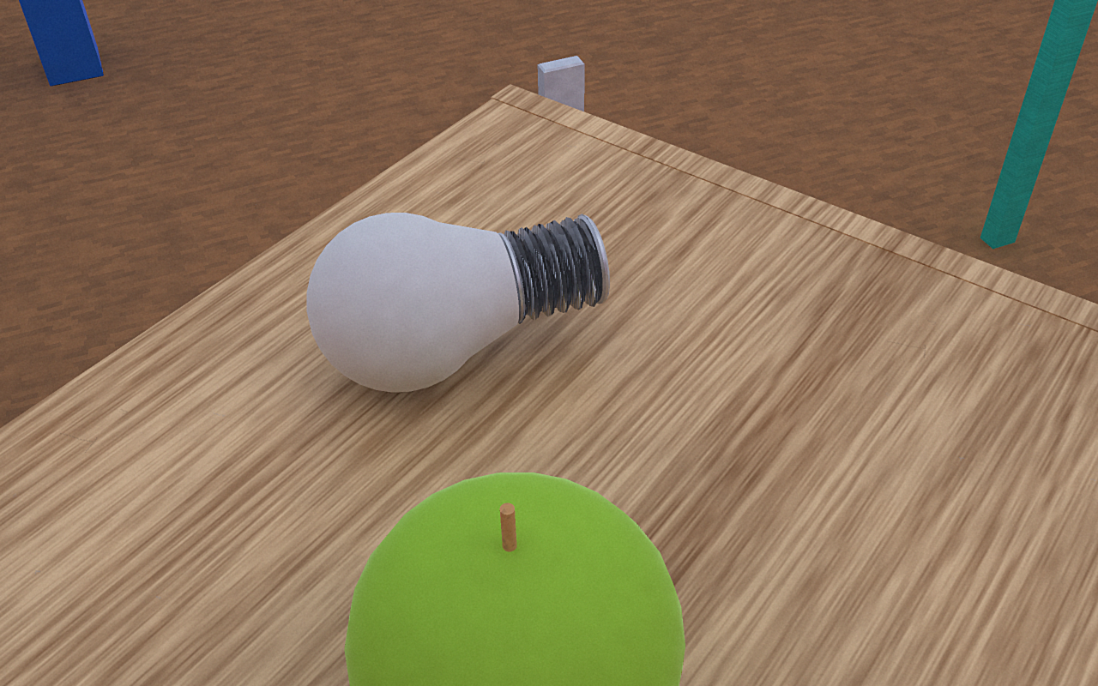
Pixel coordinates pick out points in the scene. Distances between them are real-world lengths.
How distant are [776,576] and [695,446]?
4.3 cm

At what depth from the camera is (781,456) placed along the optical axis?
28.2 cm

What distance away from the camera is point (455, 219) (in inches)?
14.10

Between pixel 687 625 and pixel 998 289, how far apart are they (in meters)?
0.15

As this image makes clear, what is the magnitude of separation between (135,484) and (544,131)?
192 mm

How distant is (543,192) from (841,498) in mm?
151

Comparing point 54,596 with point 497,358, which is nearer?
point 54,596

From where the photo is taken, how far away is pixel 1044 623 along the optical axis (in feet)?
0.80

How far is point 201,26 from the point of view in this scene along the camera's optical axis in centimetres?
363.1

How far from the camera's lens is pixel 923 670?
0.776 ft

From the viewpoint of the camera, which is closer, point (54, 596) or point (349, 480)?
point (54, 596)

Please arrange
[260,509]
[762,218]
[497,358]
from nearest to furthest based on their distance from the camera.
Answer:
[260,509] → [497,358] → [762,218]

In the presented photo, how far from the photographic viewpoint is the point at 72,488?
27.8 cm

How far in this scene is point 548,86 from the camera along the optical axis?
7.508 feet

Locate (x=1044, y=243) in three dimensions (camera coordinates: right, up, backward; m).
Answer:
(1.221, 0.244, -2.713)

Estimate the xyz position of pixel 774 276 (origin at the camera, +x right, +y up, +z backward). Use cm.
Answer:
(6.8, 2.0, -33.5)

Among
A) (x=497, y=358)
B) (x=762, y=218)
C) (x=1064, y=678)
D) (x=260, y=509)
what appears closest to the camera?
(x=1064, y=678)

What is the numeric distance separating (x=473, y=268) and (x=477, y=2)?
363.7 cm

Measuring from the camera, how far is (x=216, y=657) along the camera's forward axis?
0.793 feet

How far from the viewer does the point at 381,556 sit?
0.657 ft

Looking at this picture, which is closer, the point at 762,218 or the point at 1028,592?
the point at 1028,592

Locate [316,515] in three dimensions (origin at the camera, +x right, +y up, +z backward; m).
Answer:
(-0.057, -0.042, -0.270)

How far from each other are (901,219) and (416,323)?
2710mm
